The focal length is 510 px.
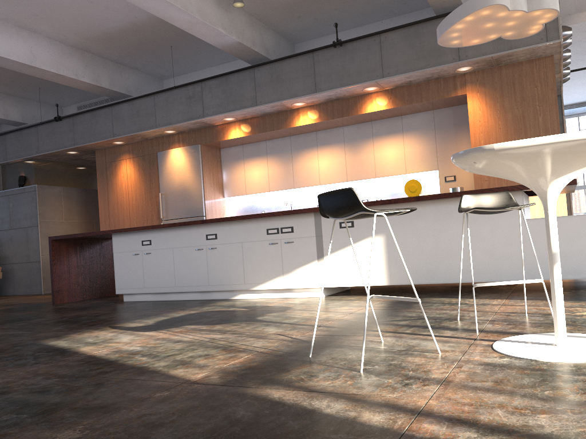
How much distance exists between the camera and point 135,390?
2201mm

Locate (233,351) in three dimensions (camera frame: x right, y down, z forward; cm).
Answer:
(-46, 69, 287)

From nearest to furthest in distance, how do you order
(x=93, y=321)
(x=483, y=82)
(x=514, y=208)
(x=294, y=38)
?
(x=514, y=208), (x=93, y=321), (x=483, y=82), (x=294, y=38)

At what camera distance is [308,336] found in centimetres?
318

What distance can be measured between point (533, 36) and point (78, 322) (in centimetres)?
588

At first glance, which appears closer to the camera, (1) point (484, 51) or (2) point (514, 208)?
(2) point (514, 208)

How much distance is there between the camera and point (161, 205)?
29.7 ft

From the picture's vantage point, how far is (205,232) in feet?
20.0

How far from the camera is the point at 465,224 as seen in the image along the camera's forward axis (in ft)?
15.6

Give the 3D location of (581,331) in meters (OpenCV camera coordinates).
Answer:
(1.44, 0.54, 2.73)

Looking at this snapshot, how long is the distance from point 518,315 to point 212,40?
217 inches

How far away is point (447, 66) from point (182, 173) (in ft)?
15.7

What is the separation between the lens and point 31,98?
1029 centimetres

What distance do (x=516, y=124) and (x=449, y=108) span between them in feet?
3.90

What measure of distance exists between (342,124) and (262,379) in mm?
6282

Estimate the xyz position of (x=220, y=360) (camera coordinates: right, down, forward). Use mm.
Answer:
(-498, 686, 2674)

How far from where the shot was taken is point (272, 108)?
25.6 feet

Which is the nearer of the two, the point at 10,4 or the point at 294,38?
the point at 10,4

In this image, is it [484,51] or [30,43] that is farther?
[30,43]

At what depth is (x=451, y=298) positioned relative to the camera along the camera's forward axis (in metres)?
4.56

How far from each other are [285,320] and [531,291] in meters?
2.32

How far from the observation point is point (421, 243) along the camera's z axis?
4945mm

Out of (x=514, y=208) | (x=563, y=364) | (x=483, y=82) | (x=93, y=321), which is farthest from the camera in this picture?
(x=483, y=82)
